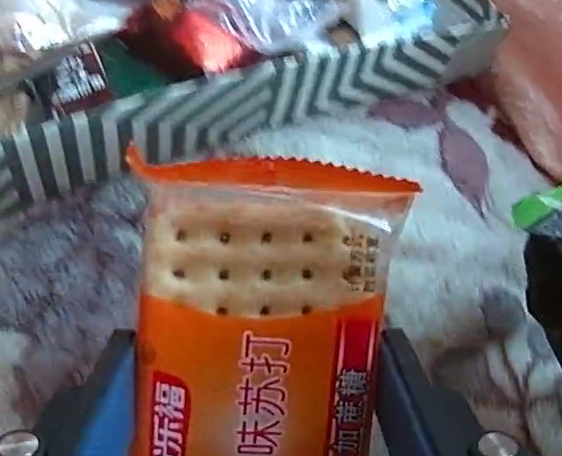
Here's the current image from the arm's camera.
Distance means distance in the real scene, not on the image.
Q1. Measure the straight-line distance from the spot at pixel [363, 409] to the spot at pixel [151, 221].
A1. Around 6.2 centimeters.

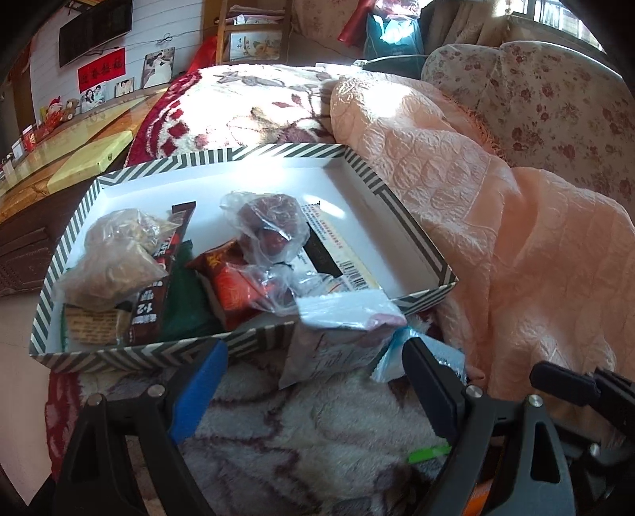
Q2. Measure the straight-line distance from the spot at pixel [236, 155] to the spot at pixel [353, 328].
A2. Around 24.4 centimeters.

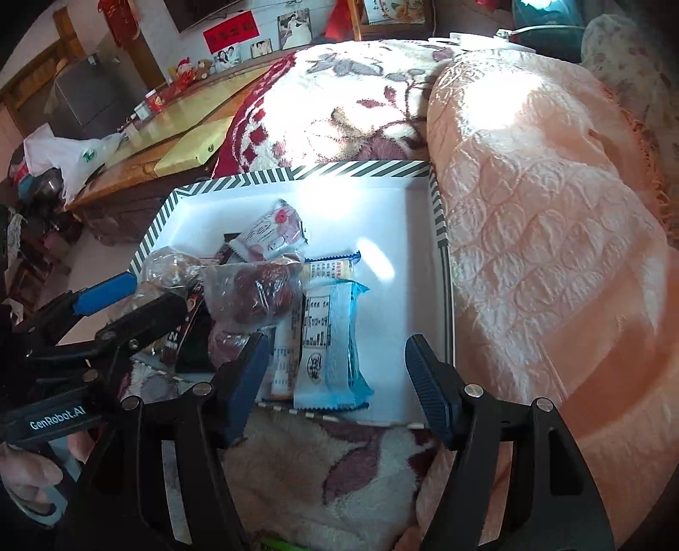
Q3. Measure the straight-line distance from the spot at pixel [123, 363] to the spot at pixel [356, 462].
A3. Around 15.4 centimeters.

